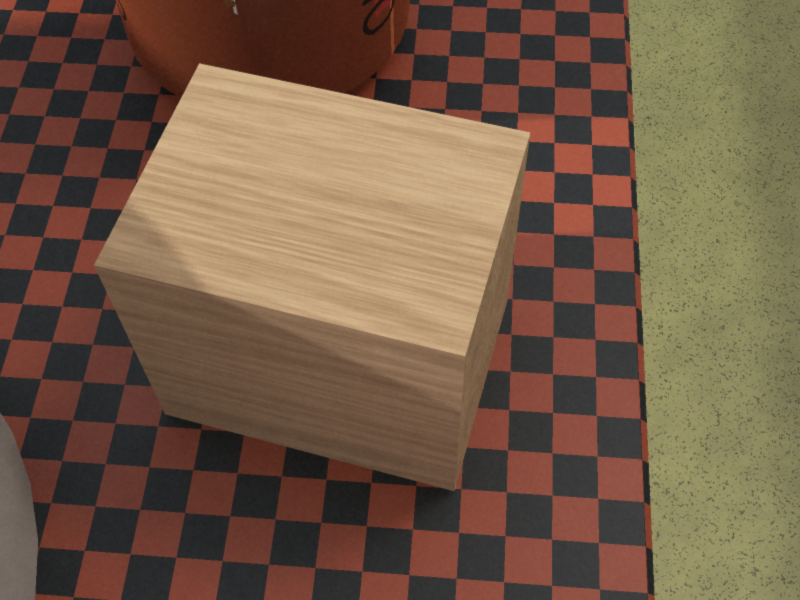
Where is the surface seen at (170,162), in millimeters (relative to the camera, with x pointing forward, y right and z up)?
(210, -46, 27)

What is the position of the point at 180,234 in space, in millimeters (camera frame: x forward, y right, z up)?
(201, -42, 12)

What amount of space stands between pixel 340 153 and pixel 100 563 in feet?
0.347

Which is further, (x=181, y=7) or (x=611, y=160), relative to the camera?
(x=611, y=160)

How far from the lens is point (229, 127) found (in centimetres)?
21.5

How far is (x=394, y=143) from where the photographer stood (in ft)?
0.695

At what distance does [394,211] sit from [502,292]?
0.049m

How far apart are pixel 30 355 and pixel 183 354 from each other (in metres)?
0.062

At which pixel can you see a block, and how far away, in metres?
(320,269), 0.197 metres

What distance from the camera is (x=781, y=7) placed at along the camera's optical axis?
1494 millimetres

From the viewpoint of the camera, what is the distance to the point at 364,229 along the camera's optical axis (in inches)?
7.92

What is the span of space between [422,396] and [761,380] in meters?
1.066

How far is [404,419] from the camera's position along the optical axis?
0.710ft

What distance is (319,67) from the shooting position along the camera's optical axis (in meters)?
0.284

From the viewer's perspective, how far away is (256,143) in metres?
0.213

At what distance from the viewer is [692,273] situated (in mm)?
1265

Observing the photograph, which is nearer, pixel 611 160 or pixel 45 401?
pixel 45 401
